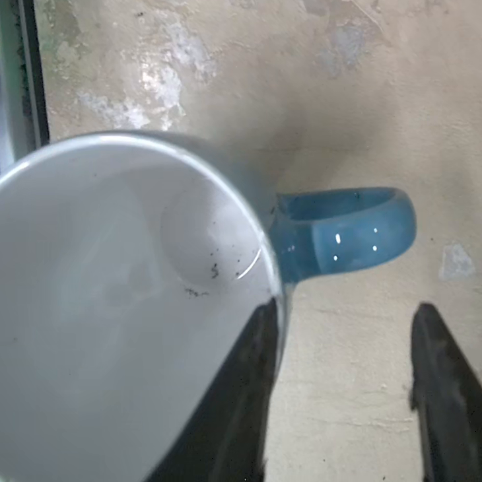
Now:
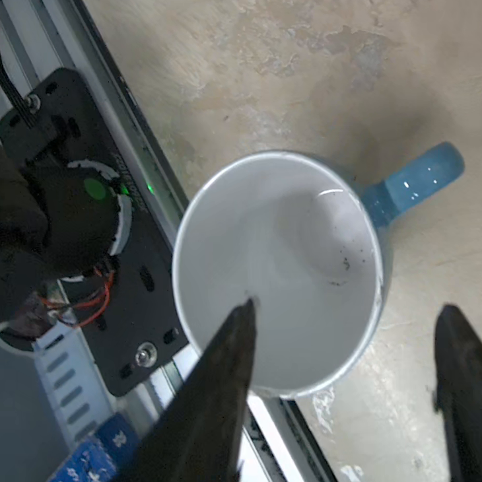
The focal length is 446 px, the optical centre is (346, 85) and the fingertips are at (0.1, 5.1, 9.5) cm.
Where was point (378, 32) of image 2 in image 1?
[371, 16]
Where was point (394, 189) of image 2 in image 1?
[321, 242]
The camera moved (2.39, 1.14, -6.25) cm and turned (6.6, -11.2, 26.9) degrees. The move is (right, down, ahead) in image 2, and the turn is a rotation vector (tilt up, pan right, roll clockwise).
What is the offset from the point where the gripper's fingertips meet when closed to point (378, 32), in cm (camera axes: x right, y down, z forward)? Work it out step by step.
Match in image 1: (371, 16)
Lens distortion: small
Without the rotation = (371, 16) rotated by (-6.6, 11.2, -26.9) degrees = (434, 41)
Disparity in x = 434 - 378 = 56 px
Pixels from centre = 434 - 346 = 88 px
Depth = (focal length * move right - pixels from centre * move ahead) / disparity = (446 * 2.39 - 88 * (-6.25)) / 56 = (1065.94 - (-550)) / 56 = 1615.94 / 56 = 28.9 cm
Right of the camera: about 2.1 cm
Down from the camera: about -3.2 cm
From the fingertips = (right, down, depth) - fingertips = (2.1, -3.2, 28.9) - (0.1, 5.1, 9.5) = (2.0, -8.3, 19.4) cm
If I closed now, would that point be between the fingertips? no
